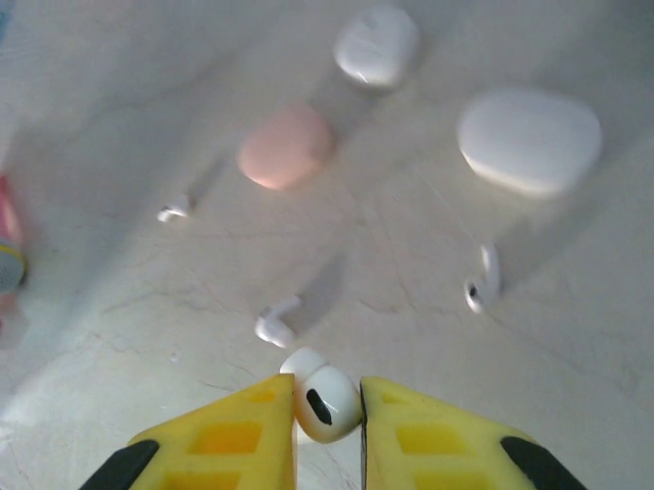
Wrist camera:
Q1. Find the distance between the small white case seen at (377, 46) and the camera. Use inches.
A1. Along the camera's viewing axis, the small white case seen at (377, 46) is 9.0 inches out.

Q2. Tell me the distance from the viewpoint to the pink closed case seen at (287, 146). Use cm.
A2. The estimated depth of the pink closed case seen at (287, 146) from the camera is 23.9 centimeters.

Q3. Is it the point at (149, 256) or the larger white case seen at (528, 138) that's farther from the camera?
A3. Depth comparison of the point at (149, 256) and the larger white case seen at (528, 138): the farther is the point at (149, 256).

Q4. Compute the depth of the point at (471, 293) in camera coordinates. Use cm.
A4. The point at (471, 293) lies at roughly 18.4 centimeters from the camera.

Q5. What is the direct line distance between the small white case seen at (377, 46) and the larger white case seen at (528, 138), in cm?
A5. Going straight from the small white case seen at (377, 46) to the larger white case seen at (528, 138) covers 10.5 centimeters.

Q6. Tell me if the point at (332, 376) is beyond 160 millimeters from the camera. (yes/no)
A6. no

